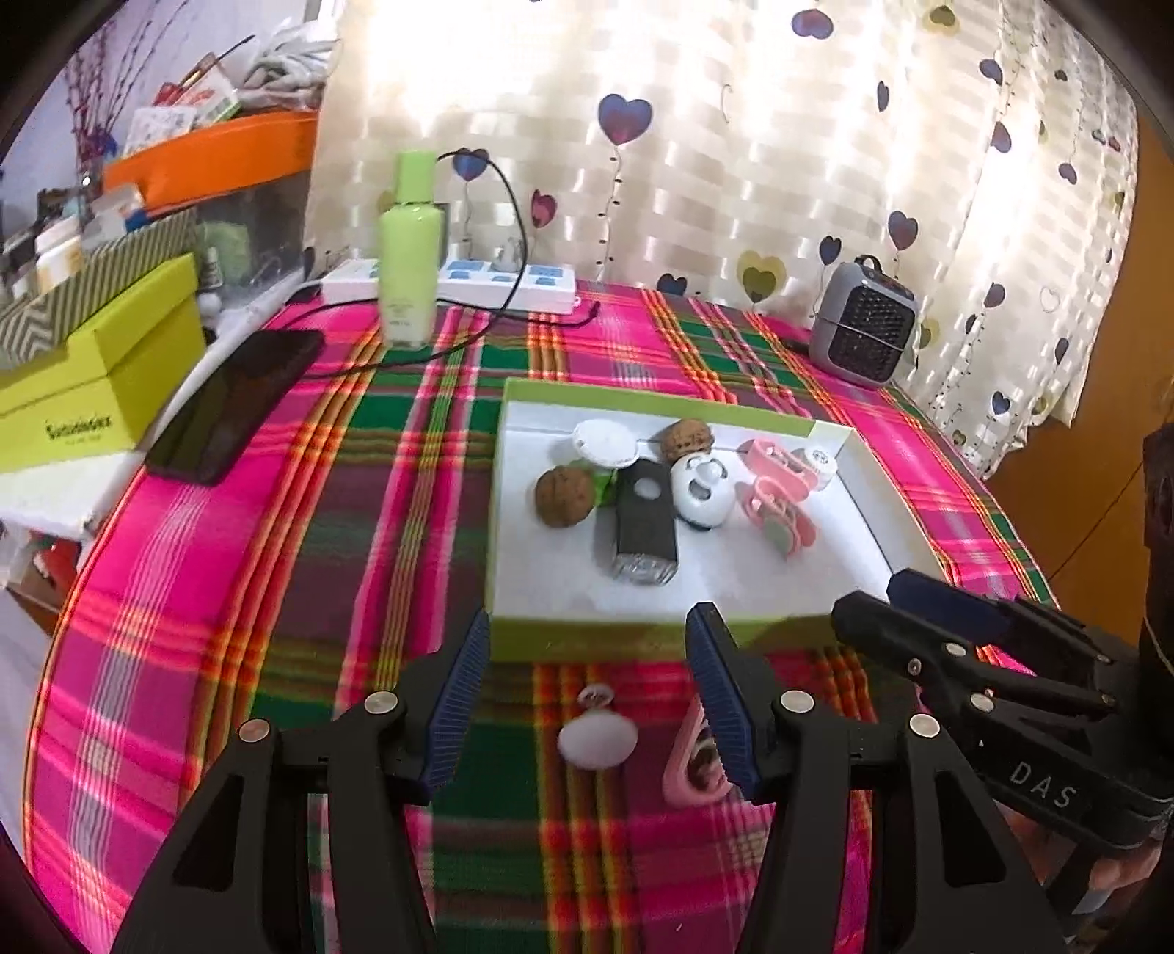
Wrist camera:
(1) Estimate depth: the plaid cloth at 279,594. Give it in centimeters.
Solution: Roughly 15.9 centimeters.
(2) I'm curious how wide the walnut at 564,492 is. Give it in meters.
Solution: Roughly 0.027 meters.
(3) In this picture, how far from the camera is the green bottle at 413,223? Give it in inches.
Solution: Roughly 9.7 inches.
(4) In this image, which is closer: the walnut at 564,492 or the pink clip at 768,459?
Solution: The walnut.
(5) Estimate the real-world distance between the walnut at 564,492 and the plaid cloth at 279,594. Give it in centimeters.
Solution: Roughly 13.7 centimeters.
